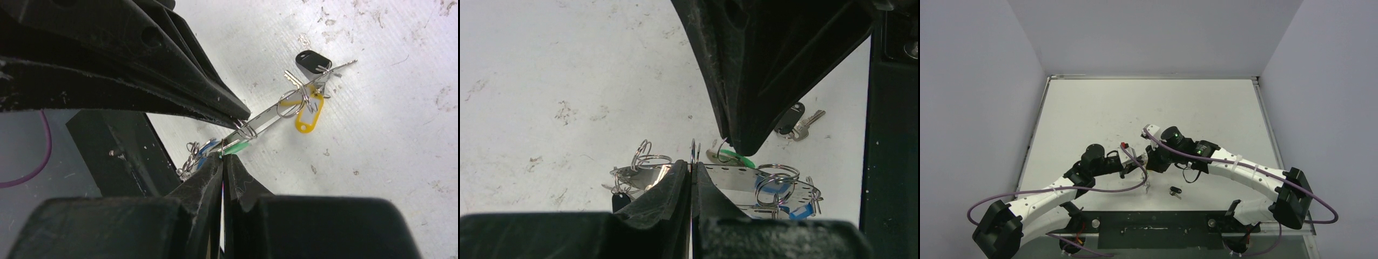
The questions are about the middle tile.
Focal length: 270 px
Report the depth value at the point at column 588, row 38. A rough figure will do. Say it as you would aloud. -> forty-one centimetres
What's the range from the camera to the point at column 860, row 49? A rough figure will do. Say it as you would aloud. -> thirty-four centimetres
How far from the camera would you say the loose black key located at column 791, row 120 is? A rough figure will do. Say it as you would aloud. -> thirty centimetres
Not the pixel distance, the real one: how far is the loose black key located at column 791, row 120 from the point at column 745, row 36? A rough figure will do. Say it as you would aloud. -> twenty-four centimetres
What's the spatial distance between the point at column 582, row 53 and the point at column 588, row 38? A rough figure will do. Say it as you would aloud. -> three centimetres
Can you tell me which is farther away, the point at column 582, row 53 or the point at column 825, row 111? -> the point at column 582, row 53
